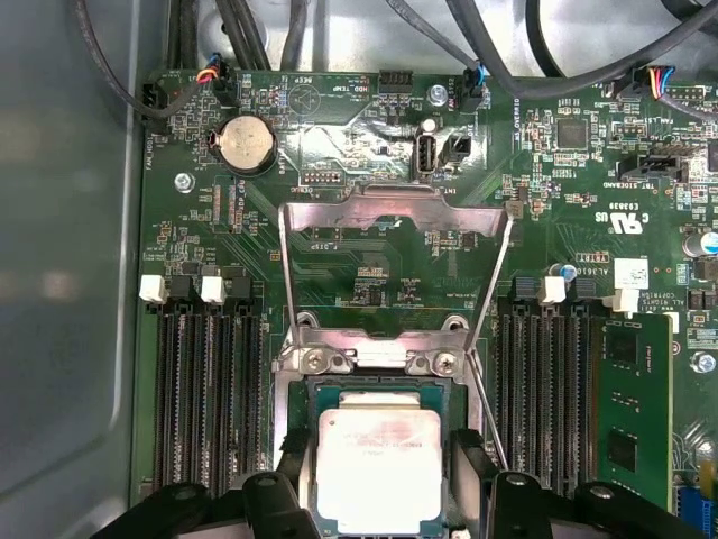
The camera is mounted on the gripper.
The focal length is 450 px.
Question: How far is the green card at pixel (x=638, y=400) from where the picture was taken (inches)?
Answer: Depth: 5.5 inches.

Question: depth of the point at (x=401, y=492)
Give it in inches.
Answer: The point at (x=401, y=492) sits about 6.0 inches away.

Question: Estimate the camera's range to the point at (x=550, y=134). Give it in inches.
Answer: The point at (x=550, y=134) sits about 6.6 inches away.

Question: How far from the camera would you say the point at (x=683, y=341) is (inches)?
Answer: Approximately 6.5 inches.

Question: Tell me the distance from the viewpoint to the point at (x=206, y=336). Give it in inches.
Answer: The camera is 6.3 inches from the point at (x=206, y=336).

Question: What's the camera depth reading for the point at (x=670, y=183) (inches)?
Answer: Around 6.6 inches.

